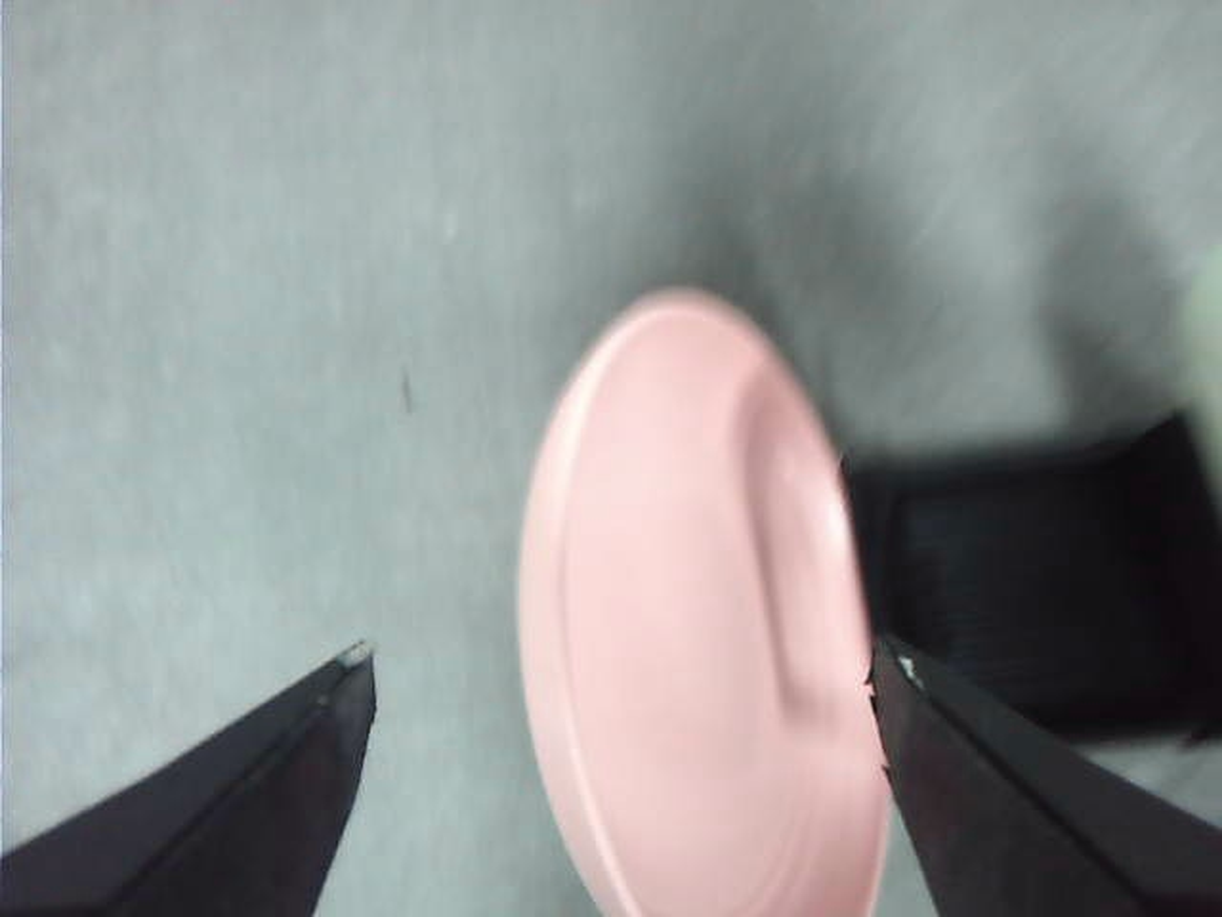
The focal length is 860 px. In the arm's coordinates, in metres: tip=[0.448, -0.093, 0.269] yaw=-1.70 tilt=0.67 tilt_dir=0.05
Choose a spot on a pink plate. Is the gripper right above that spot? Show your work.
Pink plate: at (697, 612)
Where the gripper would land: (697, 695)
Gap right in the image ≈ 0.001 m
Gap up in the image ≈ 0.024 m
Image right, in the arm's axes = (cos(yaw), sin(yaw)) = (cos(-1.70), sin(-1.70)) = (-0.129, -0.992)
Image up, in the arm's axes = (-sin(yaw), cos(yaw)) = (0.992, -0.129)
Move = gap right · image right + gap up · image up = 0.001 · (-0.129, -0.992) + 0.024 · (0.992, -0.129) = (0.024, -0.004) m
Goal = tip + move = (0.448, -0.093) + (0.024, -0.004) = (0.472, -0.097) m
Length of the move = √(0.024² + (-0.004)²) = 0.024 m
Lined up (within 0.02 m)? 0.024 ≥ 0.02, so no
